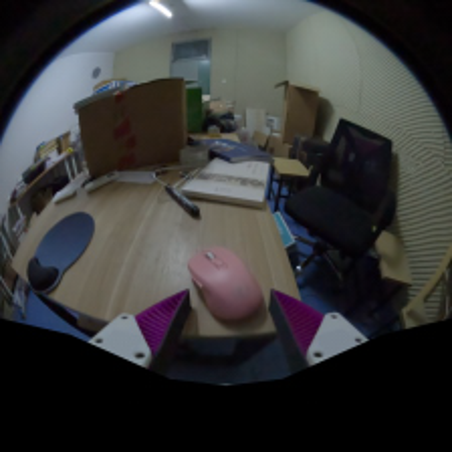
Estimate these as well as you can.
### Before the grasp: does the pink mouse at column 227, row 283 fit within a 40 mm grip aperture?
no

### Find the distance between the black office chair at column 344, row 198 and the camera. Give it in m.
The depth is 0.939 m.

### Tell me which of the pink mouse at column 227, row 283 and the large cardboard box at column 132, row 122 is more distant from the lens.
Looks like the large cardboard box.

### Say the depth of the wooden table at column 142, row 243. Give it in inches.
I'd say 10.7 in.

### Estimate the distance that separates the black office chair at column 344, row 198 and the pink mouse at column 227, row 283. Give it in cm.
roughly 109.6 cm

